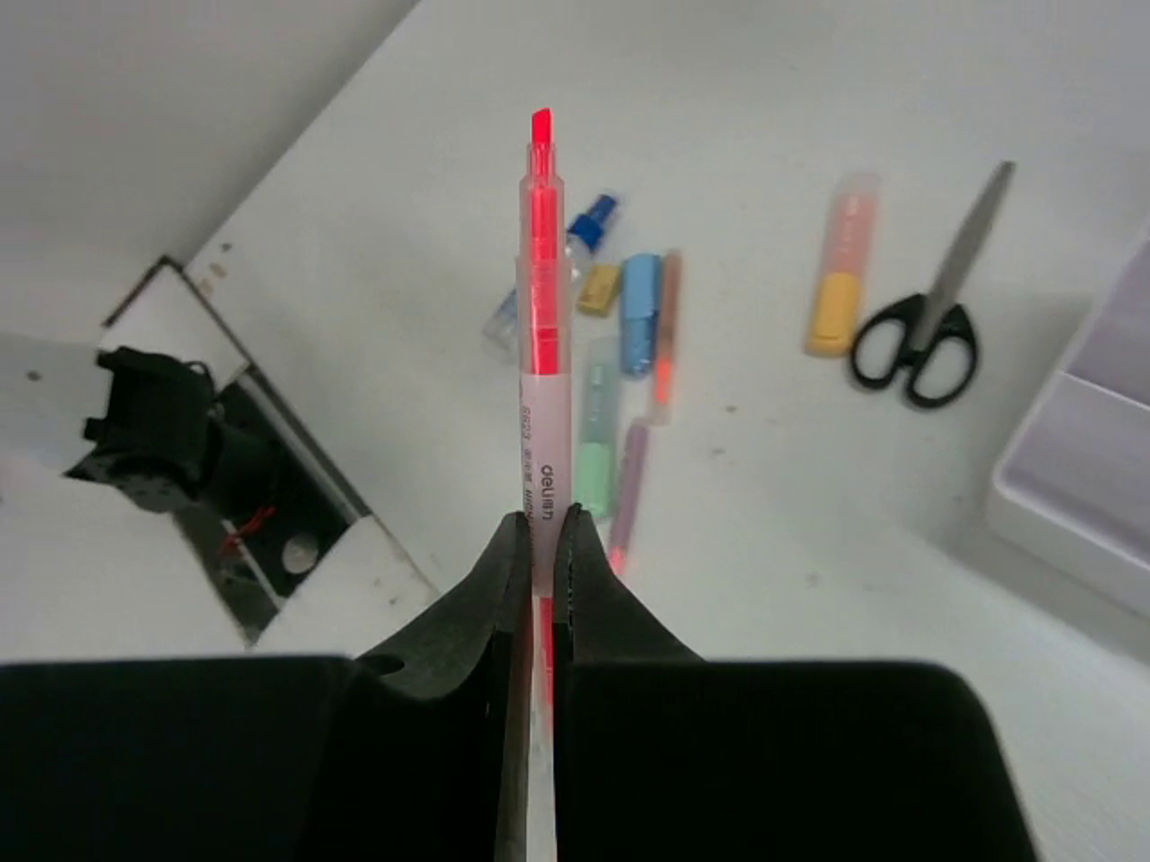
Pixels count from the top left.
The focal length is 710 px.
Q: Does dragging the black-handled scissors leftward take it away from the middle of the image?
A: no
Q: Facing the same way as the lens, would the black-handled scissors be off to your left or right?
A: right
